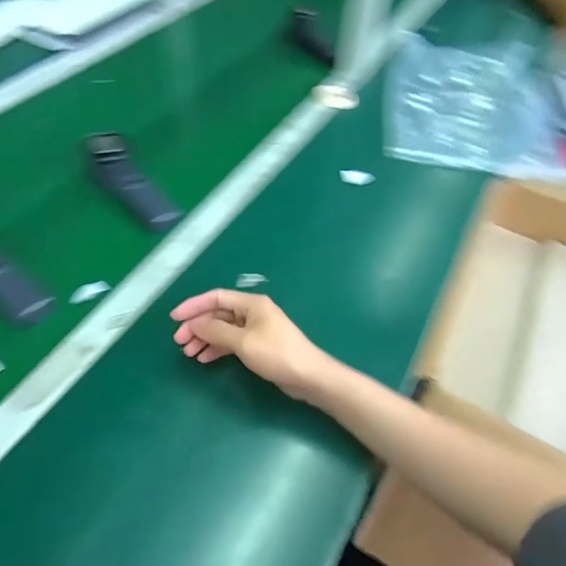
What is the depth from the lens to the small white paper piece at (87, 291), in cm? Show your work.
Edge pixels: (68, 299), (110, 289)
Actual span across the line of sight ~ 5.0 cm
Span in the image = sqrt((110 - 68)**2 + (299 - 289)**2) = 43 px
Focal length ~ 450 px
Distance = focal length * actual span / span in the image = 450 * 5.0 / 43 = 52.3 cm
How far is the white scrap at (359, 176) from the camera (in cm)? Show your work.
Edge pixels: (339, 174), (374, 180)
Actual span across the line of sight ~ 5.5 cm
Span in the image = sqrt((374 - 339)**2 + (180 - 174)**2) = 36 px
Distance = focal length * actual span / span in the image = 450 * 5.5 / 36 = 68.8 cm
